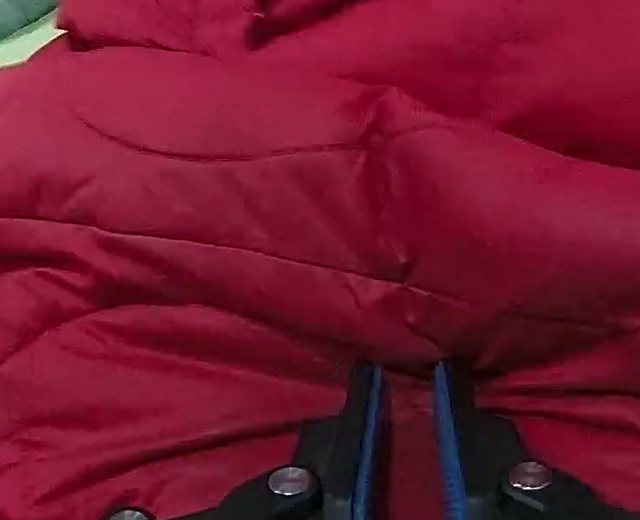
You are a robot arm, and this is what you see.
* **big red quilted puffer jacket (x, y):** (x=363, y=181)
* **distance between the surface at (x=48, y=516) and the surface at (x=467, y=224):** 12.2 centimeters.
